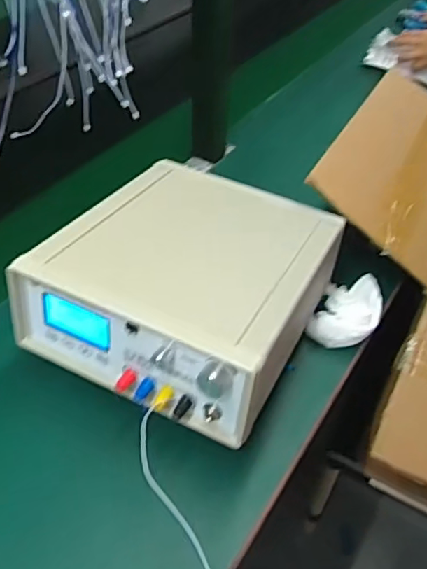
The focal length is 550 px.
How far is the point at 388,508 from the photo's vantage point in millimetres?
1217

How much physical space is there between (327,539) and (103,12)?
111.9cm

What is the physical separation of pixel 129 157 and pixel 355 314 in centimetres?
45.7

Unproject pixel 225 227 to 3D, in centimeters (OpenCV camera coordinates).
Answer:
(1.4, -6.5, 60.7)

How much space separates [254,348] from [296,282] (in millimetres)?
99

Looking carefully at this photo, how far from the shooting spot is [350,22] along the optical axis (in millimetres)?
1376

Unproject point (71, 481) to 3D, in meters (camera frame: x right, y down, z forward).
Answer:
(-0.145, 0.200, 0.584)

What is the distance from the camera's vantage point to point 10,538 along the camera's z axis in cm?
56.4

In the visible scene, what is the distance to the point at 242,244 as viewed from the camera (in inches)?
23.04

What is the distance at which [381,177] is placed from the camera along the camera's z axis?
0.696 metres

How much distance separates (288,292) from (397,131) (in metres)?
0.370

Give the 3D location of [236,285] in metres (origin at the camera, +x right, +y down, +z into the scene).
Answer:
(0.022, 0.000, 0.532)

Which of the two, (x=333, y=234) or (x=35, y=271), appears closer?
(x=35, y=271)

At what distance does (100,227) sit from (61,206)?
0.274m

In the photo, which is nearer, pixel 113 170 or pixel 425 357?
pixel 425 357

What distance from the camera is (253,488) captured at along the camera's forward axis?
542 mm

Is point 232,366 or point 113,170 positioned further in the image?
point 113,170

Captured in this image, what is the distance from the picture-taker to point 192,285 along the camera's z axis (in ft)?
1.756

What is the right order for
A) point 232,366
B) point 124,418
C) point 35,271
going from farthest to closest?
point 124,418 > point 35,271 > point 232,366

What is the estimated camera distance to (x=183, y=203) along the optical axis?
0.630m

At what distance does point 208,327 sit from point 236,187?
0.830 feet

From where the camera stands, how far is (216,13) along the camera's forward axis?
728mm

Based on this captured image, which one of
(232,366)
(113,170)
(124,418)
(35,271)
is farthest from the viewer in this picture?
(113,170)
